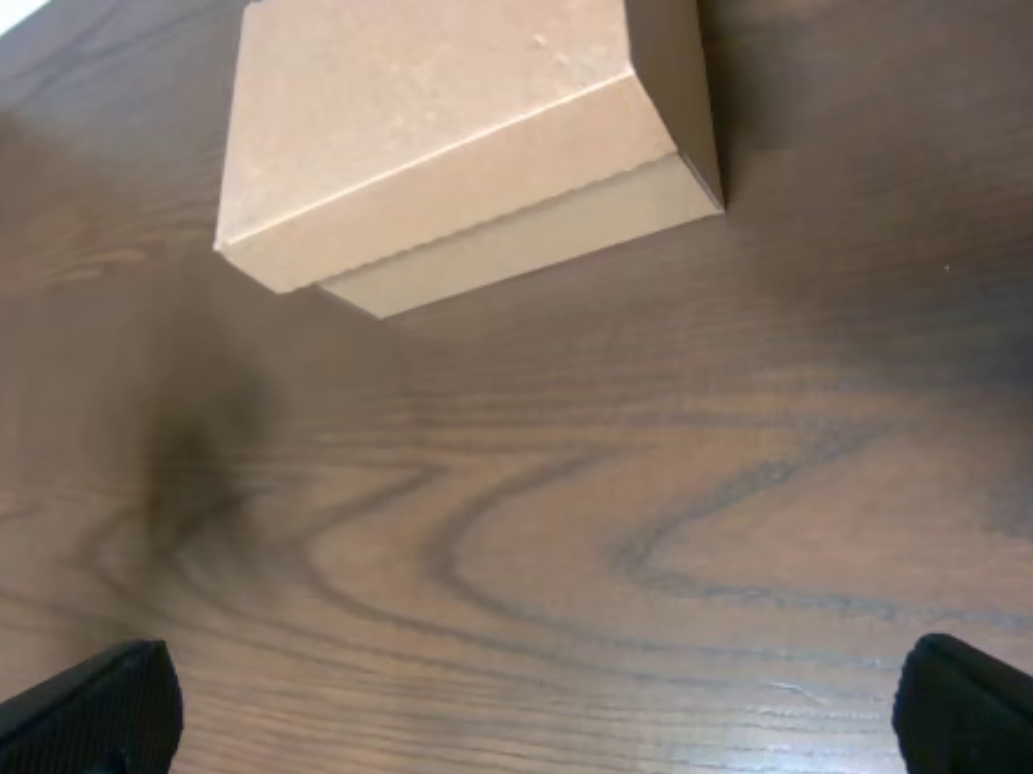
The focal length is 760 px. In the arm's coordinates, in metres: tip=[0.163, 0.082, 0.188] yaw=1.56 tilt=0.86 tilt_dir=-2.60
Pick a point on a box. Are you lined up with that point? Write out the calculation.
Box: at (470, 136)
Where the gripper would land if lowered straight down: (838, 654)
Gap right in the image ≈ -0.083 m
Gap up in the image ≈ 0.169 m
Image right, in the arm's axes = (cos(yaw), sin(yaw)) = (cos(1.56), sin(1.56)) = (0.011, 1.000)
Image up, in the arm's axes = (-sin(yaw), cos(yaw)) = (-1.000, 0.011)
Move = gap right × image right + gap up × image up = -0.083 × (0.011, 1.000) + 0.169 × (-1.000, 0.011) = (-0.170, -0.081) m
Goal = tip + move = (0.163, 0.082) + (-0.170, -0.081) = (-0.007, 0.001) m
Distance to move = √((-0.170)² + (-0.081)²) = 0.188 m
Lined up (within 0.02 m)? 0.188 ≥ 0.02, so no
